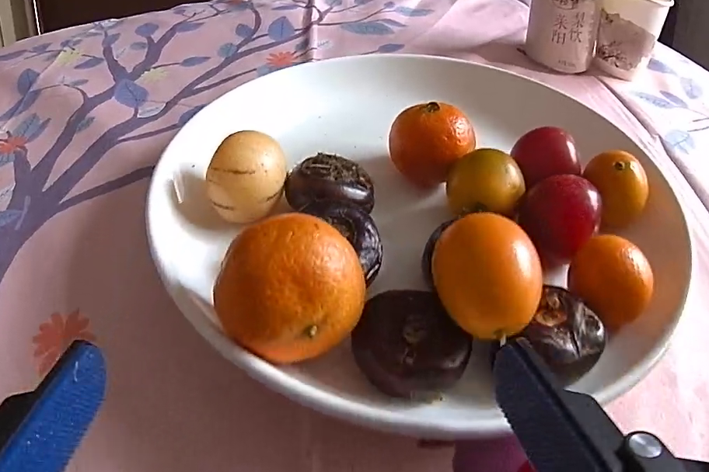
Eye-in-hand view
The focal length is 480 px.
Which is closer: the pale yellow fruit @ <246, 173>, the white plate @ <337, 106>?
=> The pale yellow fruit.
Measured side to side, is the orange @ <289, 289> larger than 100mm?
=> No.
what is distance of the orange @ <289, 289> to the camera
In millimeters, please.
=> 132mm.
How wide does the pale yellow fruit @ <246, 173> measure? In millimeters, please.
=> 33mm.
